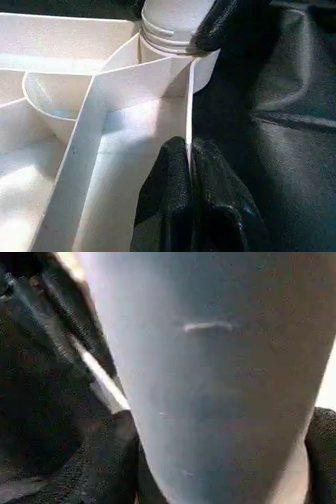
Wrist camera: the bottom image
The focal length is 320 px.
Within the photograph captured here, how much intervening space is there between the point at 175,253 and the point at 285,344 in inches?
0.83

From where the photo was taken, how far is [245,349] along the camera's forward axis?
0.047 meters

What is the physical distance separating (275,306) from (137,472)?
0.057m

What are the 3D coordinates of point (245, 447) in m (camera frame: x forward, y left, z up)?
(0.060, -0.015, -0.013)

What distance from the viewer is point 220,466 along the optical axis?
0.206ft

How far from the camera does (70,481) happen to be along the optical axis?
7.1 cm

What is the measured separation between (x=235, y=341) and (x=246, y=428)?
0.018m

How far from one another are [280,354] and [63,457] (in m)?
0.178

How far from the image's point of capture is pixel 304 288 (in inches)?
1.70

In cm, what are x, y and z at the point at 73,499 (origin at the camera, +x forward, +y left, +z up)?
(6.6, 1.9, -2.5)

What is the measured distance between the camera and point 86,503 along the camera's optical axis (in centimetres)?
6.5

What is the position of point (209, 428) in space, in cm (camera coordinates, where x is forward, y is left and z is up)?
(5.7, -0.7, -0.9)

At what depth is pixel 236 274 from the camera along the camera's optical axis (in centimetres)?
4.1

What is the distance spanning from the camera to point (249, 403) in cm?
5.4

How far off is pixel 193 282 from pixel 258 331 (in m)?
0.012

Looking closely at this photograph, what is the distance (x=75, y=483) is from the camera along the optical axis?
0.070 meters

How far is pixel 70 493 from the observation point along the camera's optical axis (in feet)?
0.222
